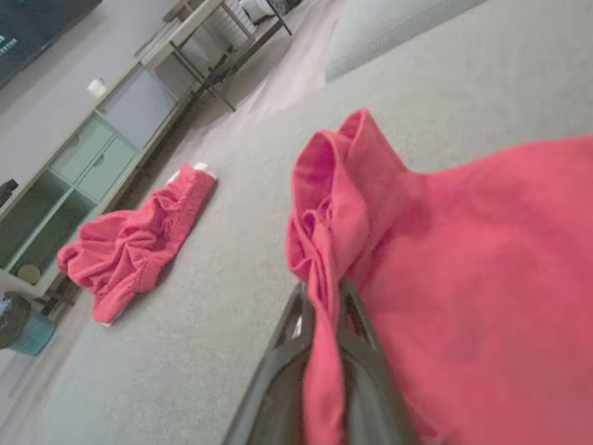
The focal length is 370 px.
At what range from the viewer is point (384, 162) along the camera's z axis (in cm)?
13.4

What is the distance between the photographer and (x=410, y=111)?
26.2 cm

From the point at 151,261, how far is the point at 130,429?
153 mm

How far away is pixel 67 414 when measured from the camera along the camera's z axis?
36.7 centimetres

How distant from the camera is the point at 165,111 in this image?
2.553m

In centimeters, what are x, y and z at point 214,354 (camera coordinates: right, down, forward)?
(-5.5, 9.0, 24.4)

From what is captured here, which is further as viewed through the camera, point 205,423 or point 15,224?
point 15,224

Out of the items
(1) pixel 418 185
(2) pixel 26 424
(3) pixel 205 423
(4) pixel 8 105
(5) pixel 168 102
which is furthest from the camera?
(5) pixel 168 102

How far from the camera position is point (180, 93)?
105.16 inches

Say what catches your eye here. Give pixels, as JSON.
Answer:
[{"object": "garment", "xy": [328, 211]}]

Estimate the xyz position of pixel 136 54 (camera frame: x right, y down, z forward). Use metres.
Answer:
(-1.127, -1.183, 2.792)

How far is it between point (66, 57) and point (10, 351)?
1825mm

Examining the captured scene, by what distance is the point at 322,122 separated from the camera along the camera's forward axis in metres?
0.351

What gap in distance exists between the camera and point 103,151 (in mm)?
2189

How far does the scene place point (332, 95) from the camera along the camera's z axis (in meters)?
0.390

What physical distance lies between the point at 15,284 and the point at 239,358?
2.021m

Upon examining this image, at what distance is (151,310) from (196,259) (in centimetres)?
6.7

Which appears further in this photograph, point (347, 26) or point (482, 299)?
point (347, 26)
